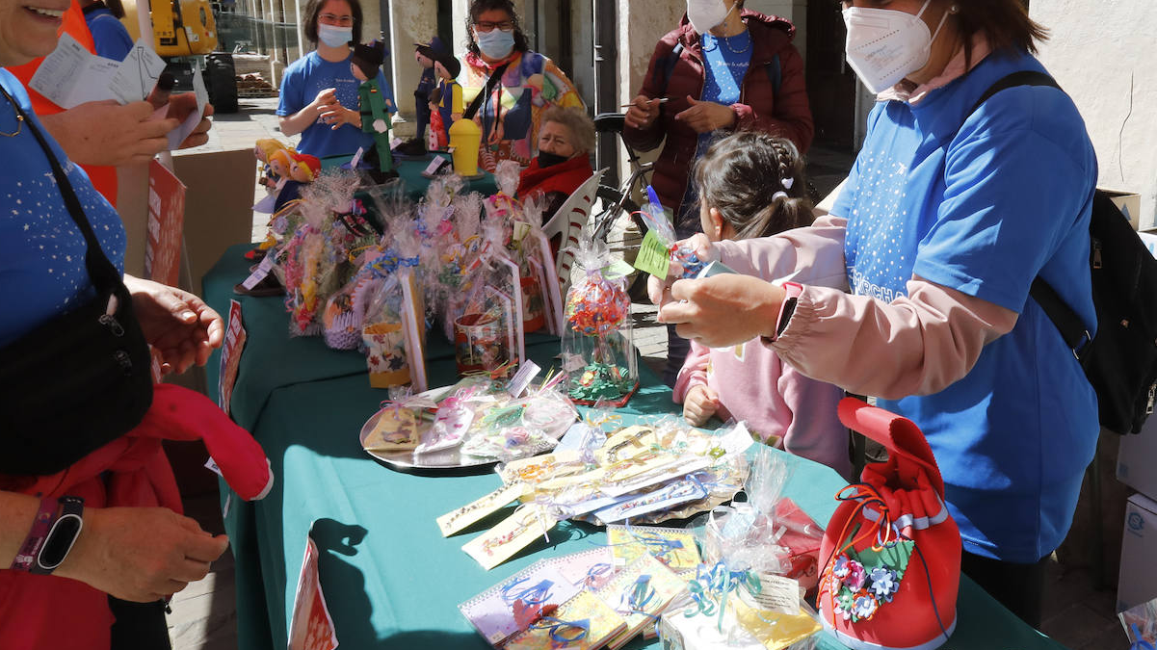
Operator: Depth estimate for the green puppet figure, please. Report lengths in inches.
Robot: ~90.0 inches
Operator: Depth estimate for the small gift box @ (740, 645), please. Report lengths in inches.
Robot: ~28.6 inches
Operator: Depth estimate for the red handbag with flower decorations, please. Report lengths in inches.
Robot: ~30.0 inches
